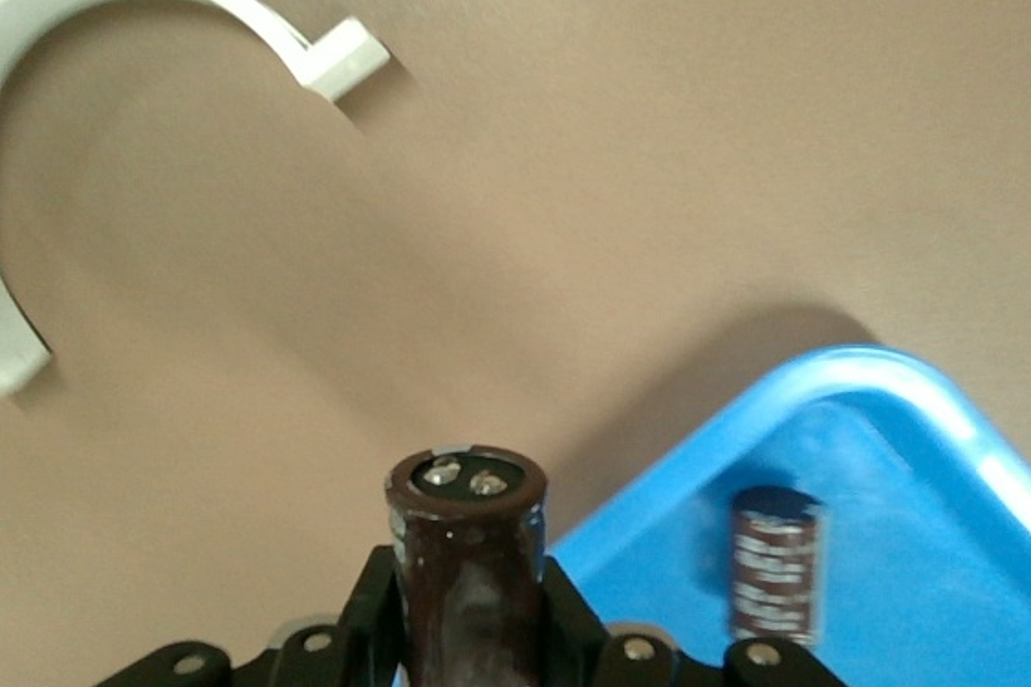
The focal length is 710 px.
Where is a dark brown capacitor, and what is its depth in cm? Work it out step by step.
Pixel: (464, 612)
Edge pixels: (403, 610), (541, 610)
Size in the image = 541 - 403 = 138 px
Real size ≈ 2.5 cm
Distance from the camera = focal length * real size / size in the image = 710 * 2.5 / 138 = 12.9 cm
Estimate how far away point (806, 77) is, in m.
0.213
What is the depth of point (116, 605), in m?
0.289
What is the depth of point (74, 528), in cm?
28.4
